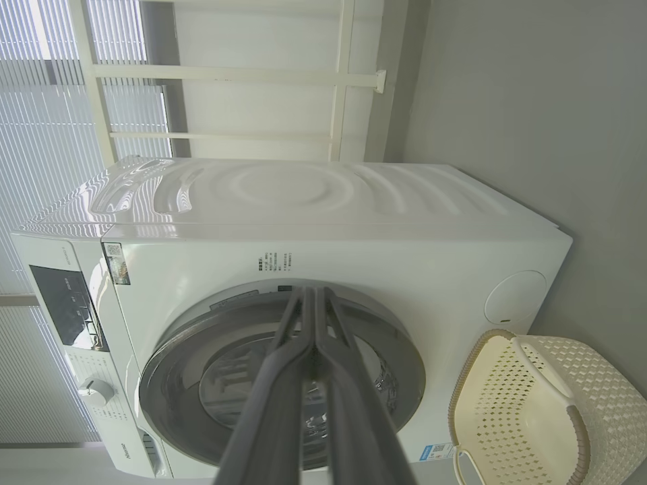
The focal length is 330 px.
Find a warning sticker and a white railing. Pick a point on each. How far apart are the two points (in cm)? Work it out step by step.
Warning sticker: at (273, 261), depth ≈ 48.0 cm
White railing: at (97, 71), depth ≈ 116.0 cm
Gap across the image ≈ 97.8 cm
Depth gap = 116.0 - 48.0 = 68.0 cm
Straight-line distance = √(gap across the image² + depth gap²) = √(97.8² + 68.0²) = 119.1 cm
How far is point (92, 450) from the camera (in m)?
2.207
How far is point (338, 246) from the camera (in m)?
0.475
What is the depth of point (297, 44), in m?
1.222
